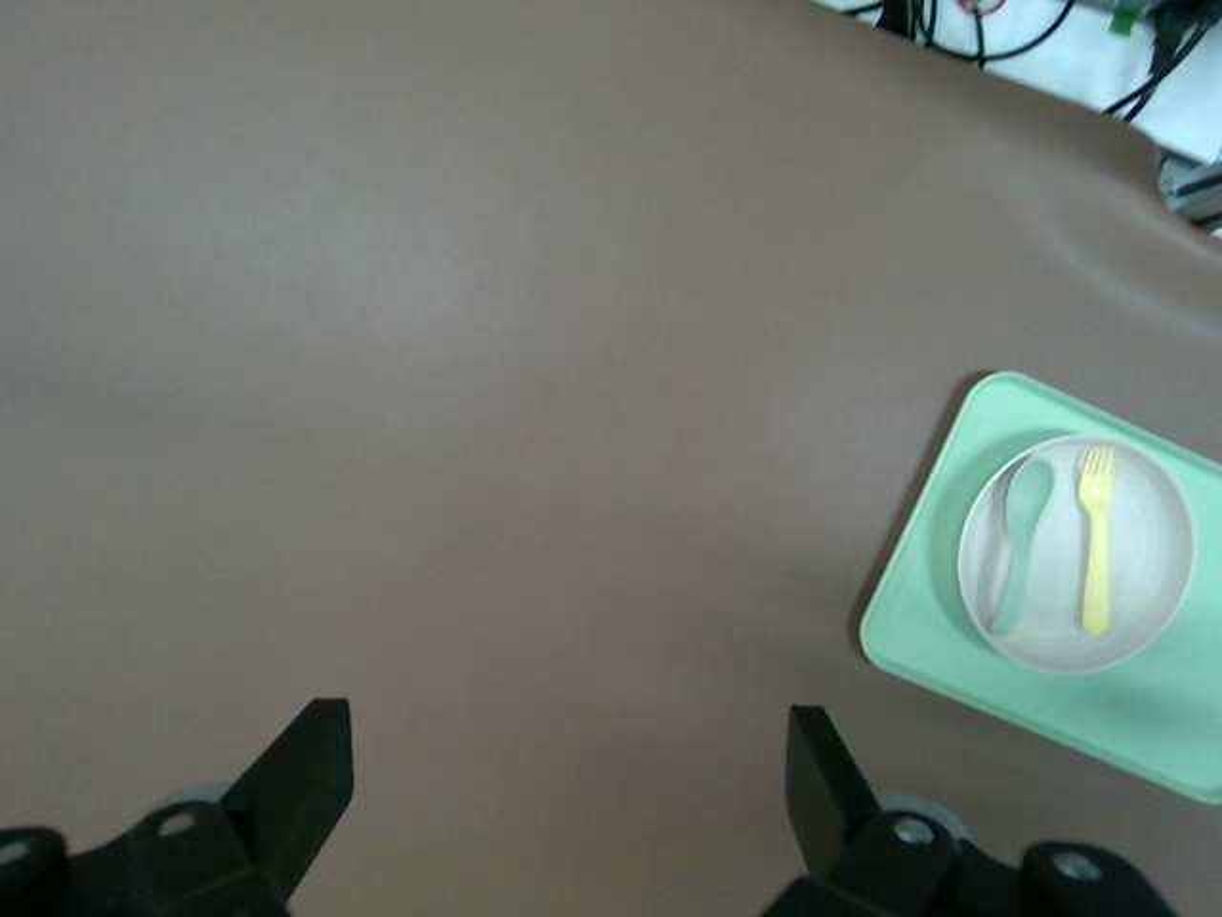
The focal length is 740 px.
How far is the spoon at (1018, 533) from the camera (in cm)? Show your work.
Actual size: about 15.0 cm
Opposite edges: (993, 635), (1037, 459)
Size in the image = sqrt((1037 - 993)^2 + (635 - 459)^2) = 181 px
Distance = focal length * actual size / size in the image = 740 * 15.0 / 181 = 61.3 cm
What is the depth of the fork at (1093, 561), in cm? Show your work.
Actual size: about 15.7 cm
Opposite edges: (1092, 635), (1096, 448)
Size in the image = sqrt((1096 - 1092)^2 + (635 - 448)^2) = 187 px
Distance = focal length * actual size / size in the image = 740 * 15.7 / 187 = 62.1 cm
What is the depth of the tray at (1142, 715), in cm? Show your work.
Actual size: about 26.9 cm
Opposite edges: (1033, 730), (1156, 435)
Size in the image = sqrt((1156 - 1033)^2 + (730 - 435)^2) = 320 px
Distance = focal length * actual size / size in the image = 740 * 26.9 / 320 = 62.2 cm
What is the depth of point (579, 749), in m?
0.624
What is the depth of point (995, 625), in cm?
61.1
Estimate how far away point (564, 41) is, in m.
0.570
